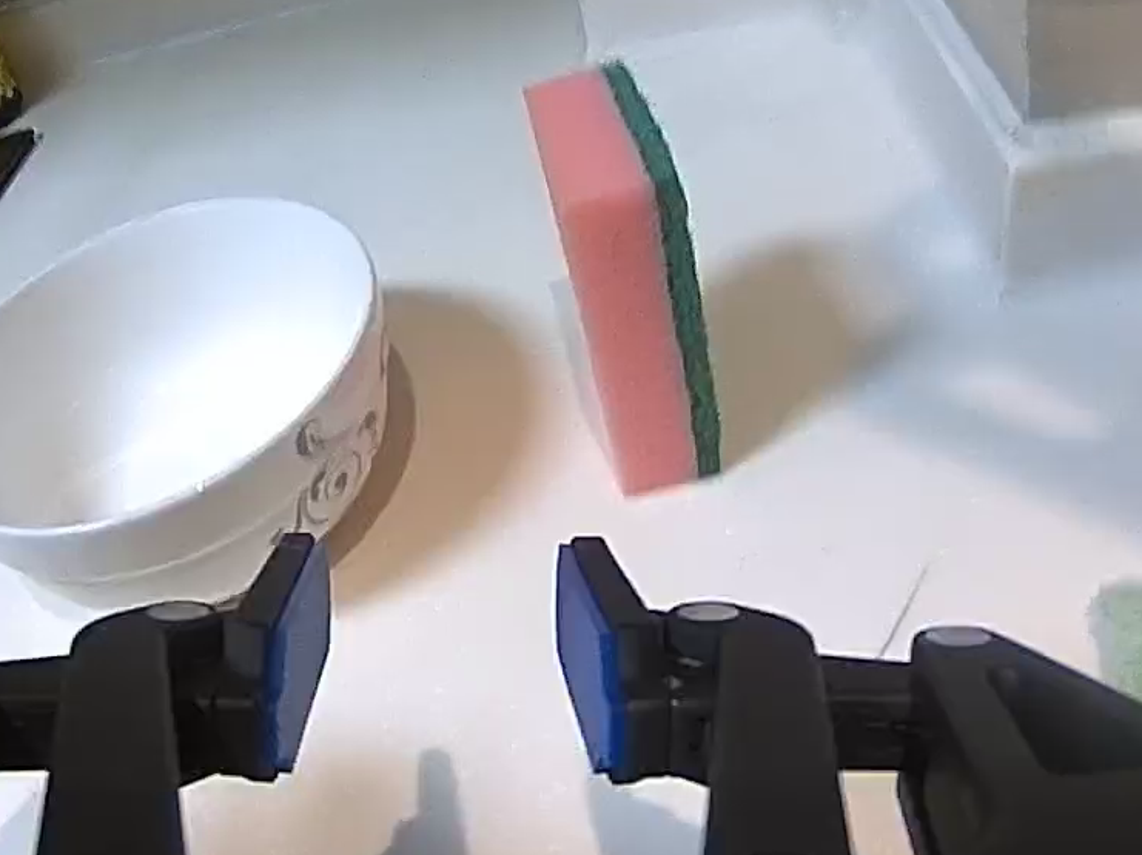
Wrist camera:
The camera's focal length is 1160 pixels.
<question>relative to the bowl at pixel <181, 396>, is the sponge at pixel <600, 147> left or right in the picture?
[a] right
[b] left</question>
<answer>[a]</answer>
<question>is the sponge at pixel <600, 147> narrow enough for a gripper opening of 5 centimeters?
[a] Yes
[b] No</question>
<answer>[a]</answer>
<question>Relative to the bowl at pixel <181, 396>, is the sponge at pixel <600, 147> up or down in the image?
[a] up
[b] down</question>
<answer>[a]</answer>
